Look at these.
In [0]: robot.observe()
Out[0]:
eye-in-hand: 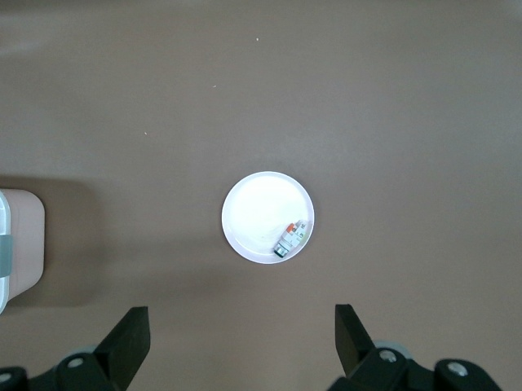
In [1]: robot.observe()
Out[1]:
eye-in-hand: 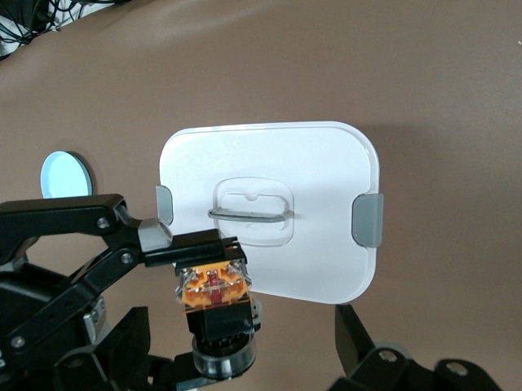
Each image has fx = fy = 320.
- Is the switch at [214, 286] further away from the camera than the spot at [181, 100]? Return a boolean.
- false
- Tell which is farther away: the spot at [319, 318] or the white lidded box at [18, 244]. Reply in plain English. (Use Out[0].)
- I'd go with the spot at [319, 318].
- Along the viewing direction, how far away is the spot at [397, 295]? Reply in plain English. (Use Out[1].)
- Looks like 52.7cm.
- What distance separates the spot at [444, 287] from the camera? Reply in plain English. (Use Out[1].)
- Roughly 49.6cm from the viewpoint.
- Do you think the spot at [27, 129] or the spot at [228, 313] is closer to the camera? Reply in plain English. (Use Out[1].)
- The spot at [228, 313], by the look of it.
